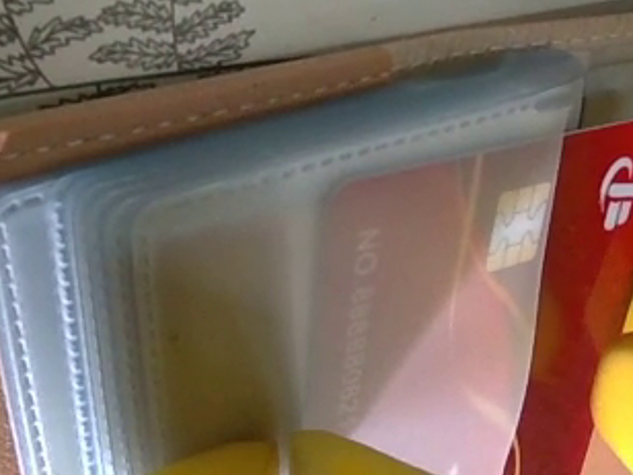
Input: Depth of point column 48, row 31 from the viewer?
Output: 2.8 in
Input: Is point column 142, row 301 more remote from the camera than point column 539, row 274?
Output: Nope
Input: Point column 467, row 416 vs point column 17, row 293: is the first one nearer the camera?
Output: Nope
